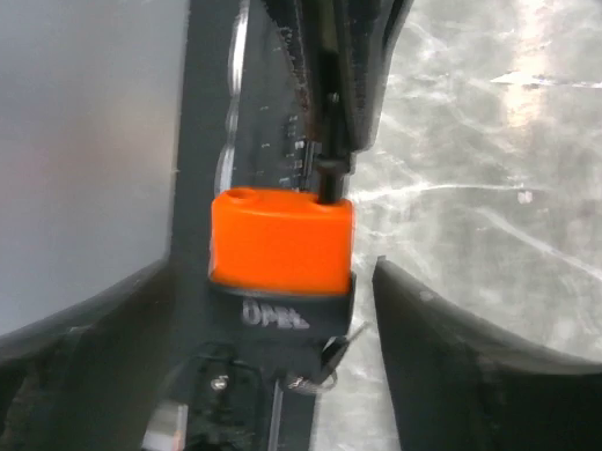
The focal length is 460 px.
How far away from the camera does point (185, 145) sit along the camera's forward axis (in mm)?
402

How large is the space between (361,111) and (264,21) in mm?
302

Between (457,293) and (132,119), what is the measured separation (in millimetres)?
321

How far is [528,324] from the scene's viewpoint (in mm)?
343

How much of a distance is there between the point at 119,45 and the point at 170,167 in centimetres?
12.6

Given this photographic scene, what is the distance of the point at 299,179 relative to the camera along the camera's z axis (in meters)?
0.381

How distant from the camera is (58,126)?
1.437 ft

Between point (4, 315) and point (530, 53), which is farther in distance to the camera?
point (4, 315)

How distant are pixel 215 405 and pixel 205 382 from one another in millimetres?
22

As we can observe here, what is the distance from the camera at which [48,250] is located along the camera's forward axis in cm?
45.2

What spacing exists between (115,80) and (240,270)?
0.361 meters

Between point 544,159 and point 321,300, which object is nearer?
point 321,300

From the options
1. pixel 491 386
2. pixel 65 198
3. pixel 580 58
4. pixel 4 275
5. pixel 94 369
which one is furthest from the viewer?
pixel 4 275

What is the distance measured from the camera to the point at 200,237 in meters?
0.404

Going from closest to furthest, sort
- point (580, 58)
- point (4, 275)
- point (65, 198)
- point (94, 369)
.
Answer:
point (94, 369) → point (580, 58) → point (65, 198) → point (4, 275)

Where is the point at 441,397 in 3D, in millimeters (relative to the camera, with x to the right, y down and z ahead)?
(25, 30, 82)

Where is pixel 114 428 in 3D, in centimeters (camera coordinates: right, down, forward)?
(-4.0, 4.4, 9.7)

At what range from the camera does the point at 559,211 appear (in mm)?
332

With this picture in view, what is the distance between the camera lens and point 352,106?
0.368 feet

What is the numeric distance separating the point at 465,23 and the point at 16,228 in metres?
0.464

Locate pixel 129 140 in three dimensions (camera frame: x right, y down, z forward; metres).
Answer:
(-0.161, -0.079, 0.417)

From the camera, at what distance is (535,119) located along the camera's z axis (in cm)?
33.2

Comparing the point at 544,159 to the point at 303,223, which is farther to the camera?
the point at 544,159
